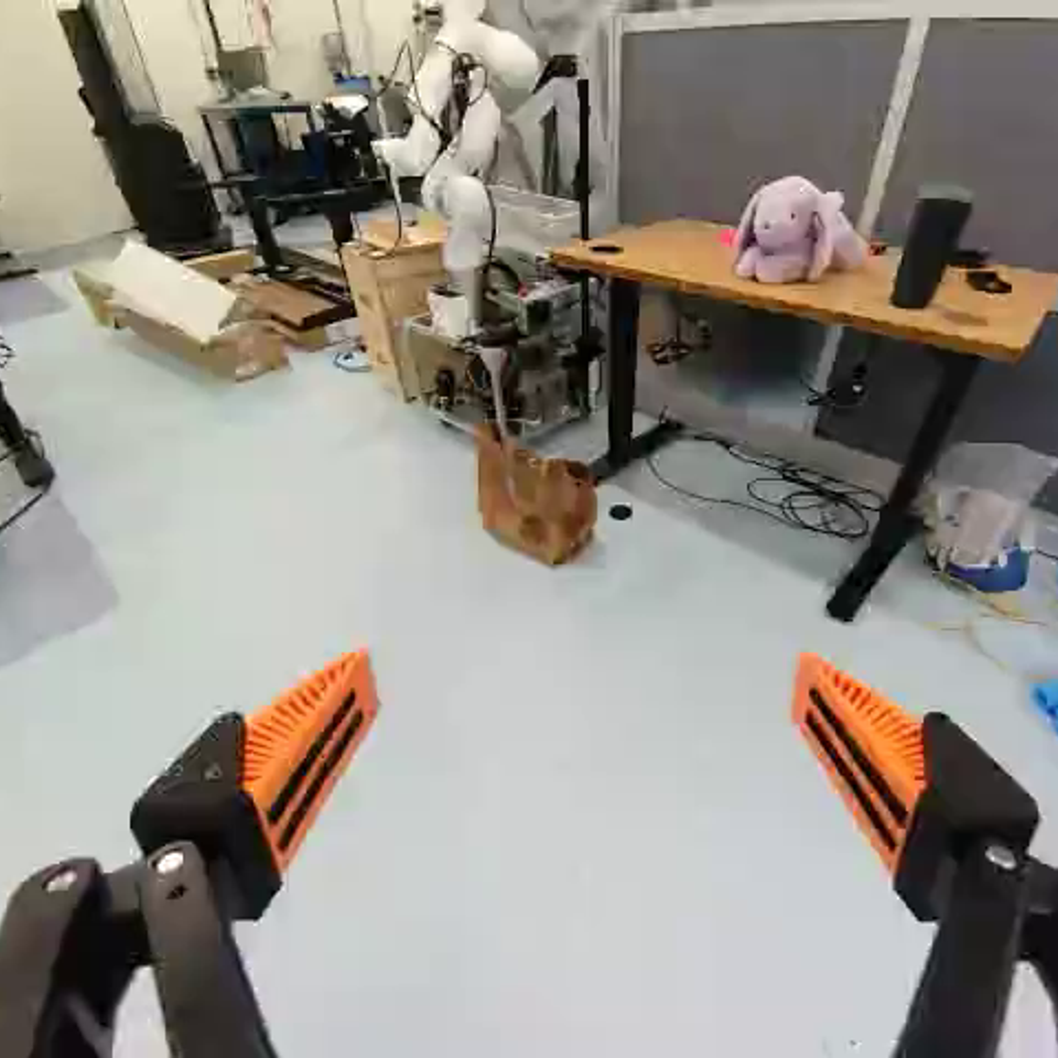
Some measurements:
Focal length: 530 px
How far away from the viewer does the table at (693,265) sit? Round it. Around 1.2 meters
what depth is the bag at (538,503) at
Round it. Around 1.4 meters
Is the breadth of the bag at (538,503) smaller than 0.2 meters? No
